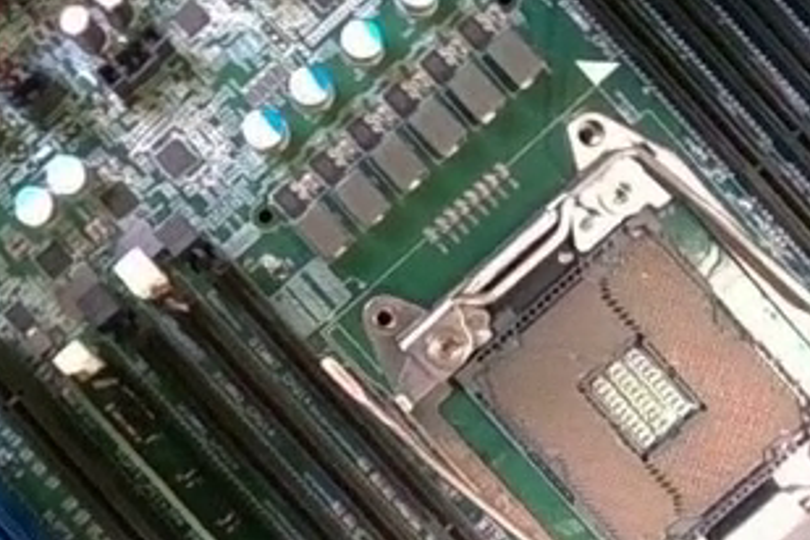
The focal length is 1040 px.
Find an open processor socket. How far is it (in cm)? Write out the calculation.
Position in the image: (648, 397)
Opposite edges: (552, 489), (771, 259)
Apparent size = √((771 − 552)² + (489 − 259)²) = 318 px
Physical size ≈ 6.5 cm
Distance = focal length × physical size / apparent size = 1040 × 6.5 / 318 = 21.3 cm
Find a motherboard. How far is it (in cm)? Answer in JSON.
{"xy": [255, 79], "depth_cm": 21.5}
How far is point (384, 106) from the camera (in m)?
0.214
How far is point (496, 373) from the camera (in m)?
0.213
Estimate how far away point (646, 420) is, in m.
0.213
